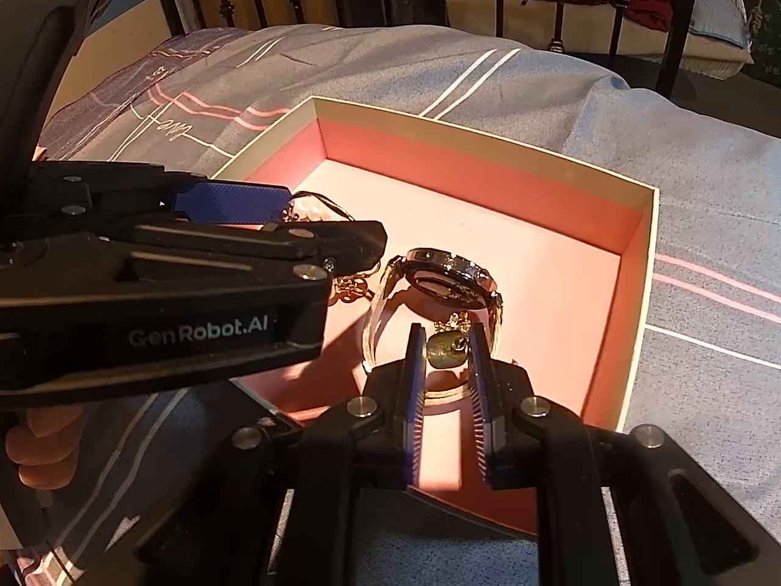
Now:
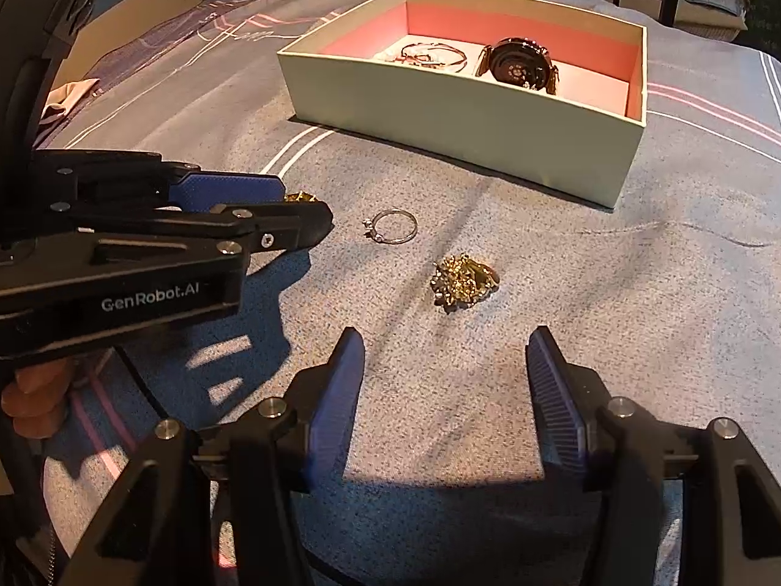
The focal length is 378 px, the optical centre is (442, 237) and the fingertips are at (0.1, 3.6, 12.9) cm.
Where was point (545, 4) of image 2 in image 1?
[506, 143]
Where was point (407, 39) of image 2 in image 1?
[323, 169]
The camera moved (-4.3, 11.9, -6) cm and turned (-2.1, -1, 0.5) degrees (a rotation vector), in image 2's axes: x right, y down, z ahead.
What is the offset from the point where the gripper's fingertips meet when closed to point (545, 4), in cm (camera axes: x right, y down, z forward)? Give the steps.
Match in image 1: (506, 143)
Lens distortion: too large to triangulate
Estimated depth ≈ 23.0 cm
Right of the camera ≈ 7.5 cm
Down from the camera ≈ -17.0 cm
From the fingertips = (right, down, depth) − fingertips = (7.5, -17.0, 23.0) − (0.1, 3.6, 12.9) = (7.4, -20.6, 10.1) cm
Between the fingers? no
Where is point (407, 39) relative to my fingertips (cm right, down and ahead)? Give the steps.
Match in image 1: (323, 169)
Lens distortion: too large to triangulate
Estimated depth ≈ 29.1 cm
Right of the camera ≈ -3.0 cm
Down from the camera ≈ -17.0 cm
From the fingertips = (right, down, depth) − fingertips = (-3.0, -17.0, 29.1) − (0.1, 3.6, 12.9) = (-3.1, -20.6, 16.2) cm
Between the fingers? no
